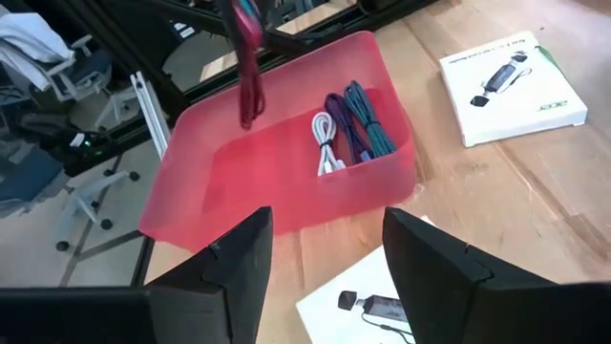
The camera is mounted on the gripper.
Operator: State whether the pink bin at pixel (200, 182) appears left or right of the gripper.
a. left
b. right
Robot: a
Operator: How much farther forward along the gripper's pointing direction is the pink bin at pixel (200, 182) than the fingertips?
a. 14.7 inches
b. 4.5 inches
c. 6.7 inches
d. 9.9 inches
Robot: d
